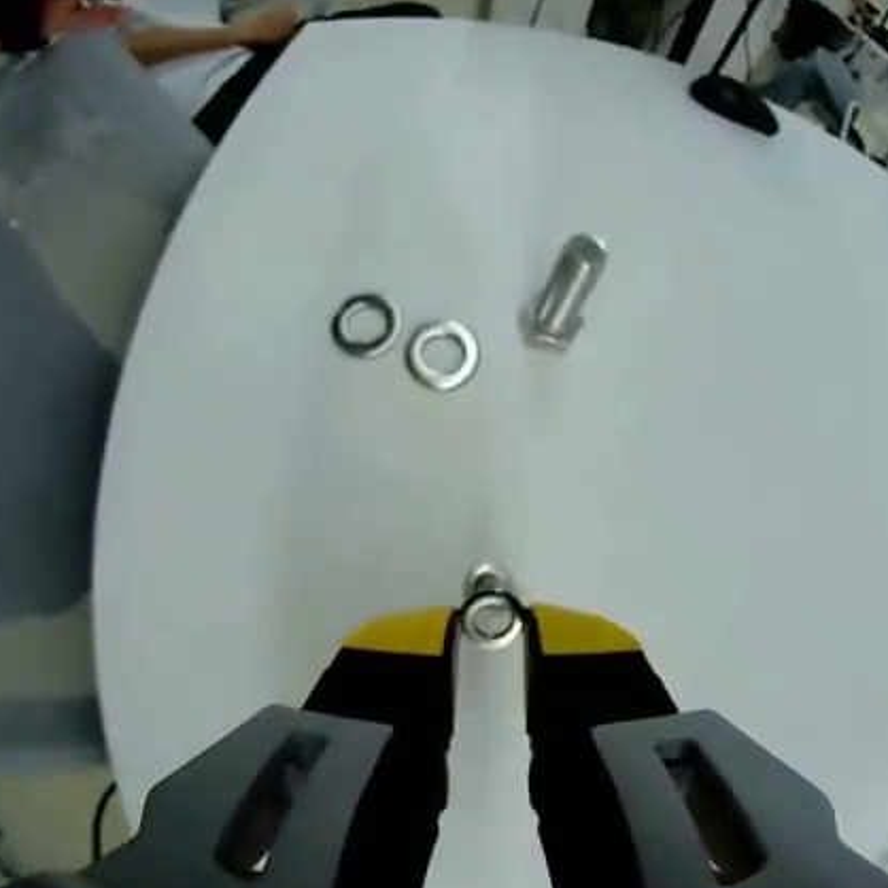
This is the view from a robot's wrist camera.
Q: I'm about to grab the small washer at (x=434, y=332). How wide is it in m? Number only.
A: 0.035
